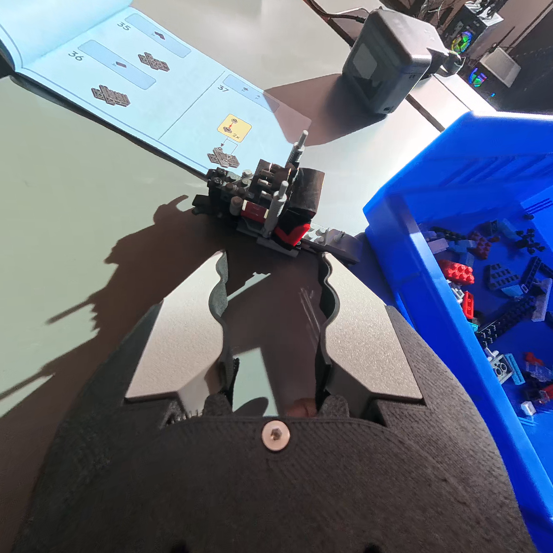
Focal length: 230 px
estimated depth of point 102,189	6.1 in.
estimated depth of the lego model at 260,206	5.5 in.
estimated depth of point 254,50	9.9 in.
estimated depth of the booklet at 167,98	7.7 in.
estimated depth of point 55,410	4.5 in.
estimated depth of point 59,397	4.6 in.
